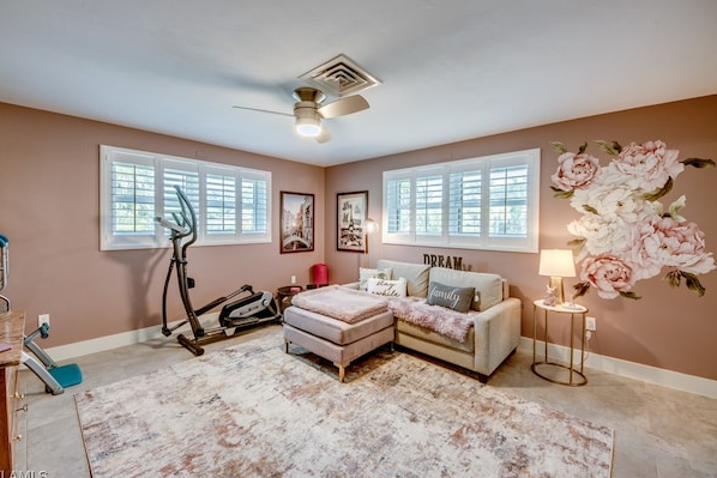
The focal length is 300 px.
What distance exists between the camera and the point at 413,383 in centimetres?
279

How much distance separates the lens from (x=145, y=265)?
11.8ft

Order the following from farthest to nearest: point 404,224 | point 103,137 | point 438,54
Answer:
point 404,224 > point 103,137 > point 438,54

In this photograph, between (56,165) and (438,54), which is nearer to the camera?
(438,54)

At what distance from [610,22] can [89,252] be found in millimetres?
4829

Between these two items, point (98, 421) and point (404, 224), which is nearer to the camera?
point (98, 421)

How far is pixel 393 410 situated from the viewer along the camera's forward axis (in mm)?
2382

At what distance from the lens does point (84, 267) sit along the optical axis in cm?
316

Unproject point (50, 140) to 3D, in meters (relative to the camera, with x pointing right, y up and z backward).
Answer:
(-3.15, 1.01, -2.91)

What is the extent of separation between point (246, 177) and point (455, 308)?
350 cm

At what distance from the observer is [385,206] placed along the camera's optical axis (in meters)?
4.82

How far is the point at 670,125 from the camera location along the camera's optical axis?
2.74 meters

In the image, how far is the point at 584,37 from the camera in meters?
1.83

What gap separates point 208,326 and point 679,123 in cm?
558

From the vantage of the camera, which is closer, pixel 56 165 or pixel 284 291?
pixel 56 165

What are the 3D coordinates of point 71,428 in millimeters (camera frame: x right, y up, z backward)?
(-2046, -1347, -2060)

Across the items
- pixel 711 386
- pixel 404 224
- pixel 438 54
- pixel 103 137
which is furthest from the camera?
pixel 404 224

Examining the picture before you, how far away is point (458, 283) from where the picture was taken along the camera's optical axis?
359cm

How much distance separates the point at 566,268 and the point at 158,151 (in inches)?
188

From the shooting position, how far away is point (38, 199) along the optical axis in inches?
113

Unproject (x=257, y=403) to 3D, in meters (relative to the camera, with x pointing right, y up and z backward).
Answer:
(-0.84, -1.35, -2.43)

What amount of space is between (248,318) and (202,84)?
2857 millimetres

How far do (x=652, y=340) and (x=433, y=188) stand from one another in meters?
2.75
